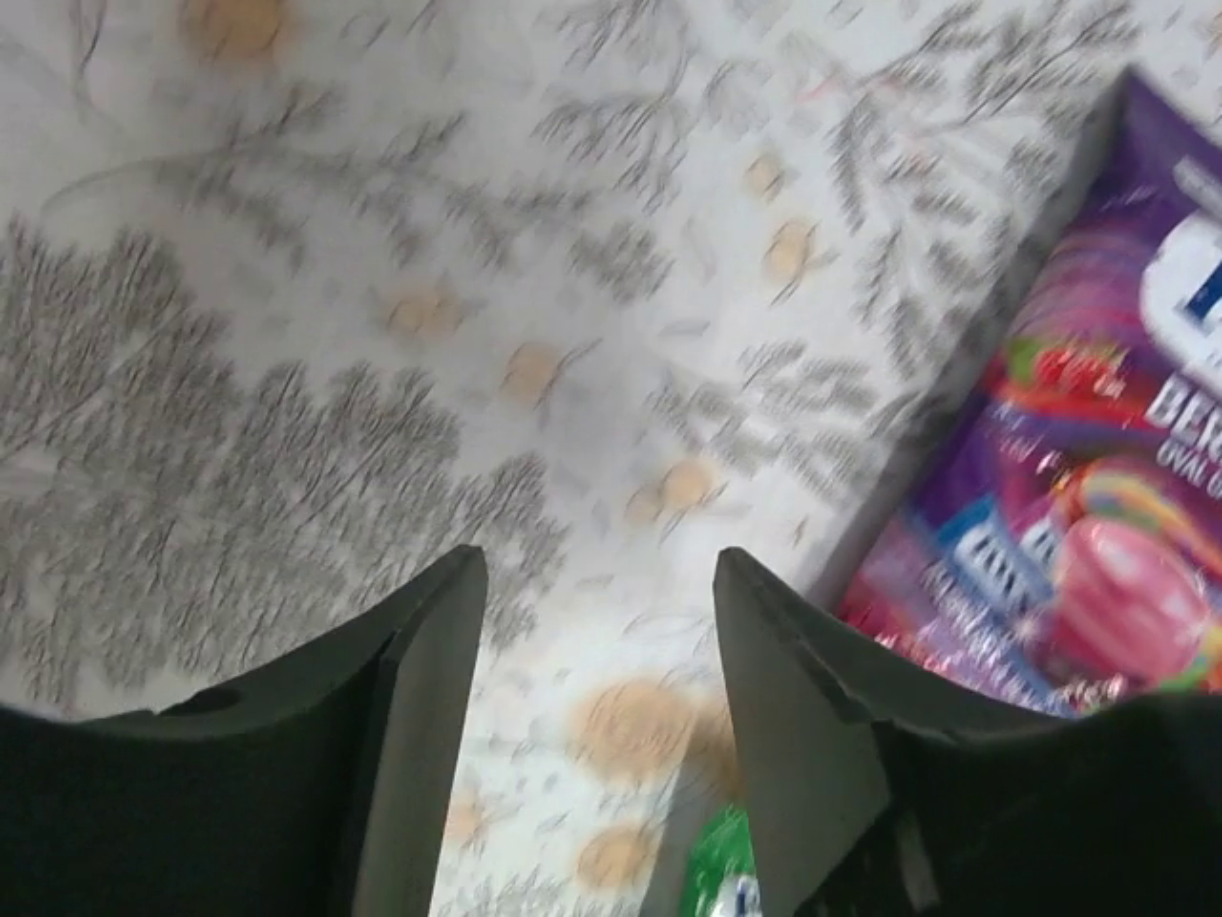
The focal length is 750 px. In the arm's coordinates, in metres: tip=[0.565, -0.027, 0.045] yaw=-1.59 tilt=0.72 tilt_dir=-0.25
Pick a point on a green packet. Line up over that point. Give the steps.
Green packet: at (718, 889)
Spot straight below the gripper: (571, 521)
Gap right in the picture ~ 0.036 m
Gap up in the picture ~ -0.095 m
Picture right, in the arm's axes = (cos(yaw), sin(yaw)) = (cos(-1.59), sin(-1.59)) = (-0.019, -1.000)
Picture up, in the arm's axes = (-sin(yaw), cos(yaw)) = (1.000, -0.019)
Move = gap right * picture right + gap up * picture up = 0.036 * (-0.019, -1.000) + (-0.095) * (1.000, -0.019) = (-0.096, -0.034) m
Target = tip + move = (0.565, -0.027) + (-0.096, -0.034) = (0.469, -0.061) m
Distance to move = sqrt((-0.096)**2 + (-0.034)**2) = 0.102 m
Lined up to begin with (within 0.02 m)? 0.102 >= 0.02, so no
